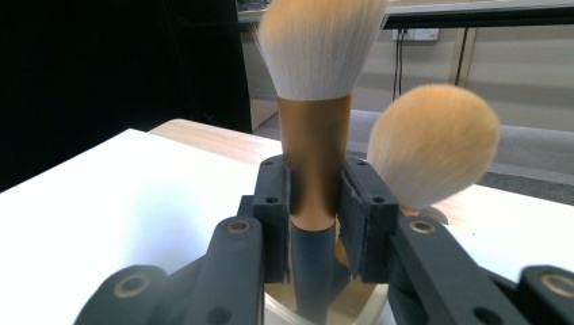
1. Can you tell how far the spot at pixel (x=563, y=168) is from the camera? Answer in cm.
It's roughly 125.3 centimetres from the lens.
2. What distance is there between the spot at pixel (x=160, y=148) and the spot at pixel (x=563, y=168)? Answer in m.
1.595 metres or so.
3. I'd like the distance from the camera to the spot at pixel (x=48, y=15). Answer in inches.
Around 41.6 inches.
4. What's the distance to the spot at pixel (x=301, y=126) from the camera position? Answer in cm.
It's roughly 8.0 centimetres from the lens.
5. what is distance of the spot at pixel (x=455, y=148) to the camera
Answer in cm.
The spot at pixel (x=455, y=148) sits about 10.9 centimetres away.
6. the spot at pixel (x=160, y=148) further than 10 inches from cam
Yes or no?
Yes.
